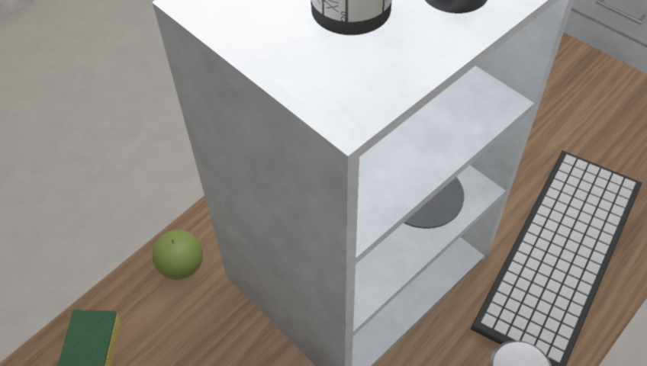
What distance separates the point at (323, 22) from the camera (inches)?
approx. 23.2 inches

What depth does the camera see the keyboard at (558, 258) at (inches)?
approx. 40.0 inches

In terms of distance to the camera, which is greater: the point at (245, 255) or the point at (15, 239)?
the point at (15, 239)

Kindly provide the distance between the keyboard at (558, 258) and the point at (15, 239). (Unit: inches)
approx. 59.6 inches

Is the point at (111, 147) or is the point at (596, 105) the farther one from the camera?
the point at (111, 147)

